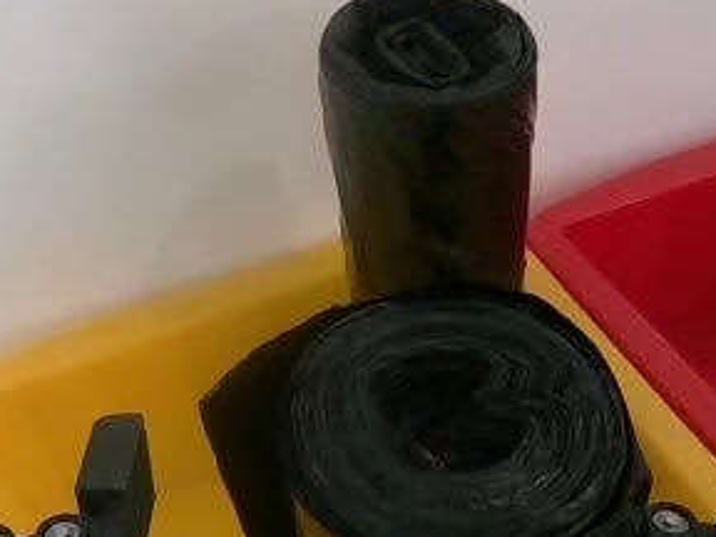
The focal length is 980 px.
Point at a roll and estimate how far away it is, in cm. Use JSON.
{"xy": [426, 65], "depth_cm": 19.8}
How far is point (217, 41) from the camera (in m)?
0.257
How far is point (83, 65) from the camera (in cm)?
24.9
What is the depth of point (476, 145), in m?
0.189
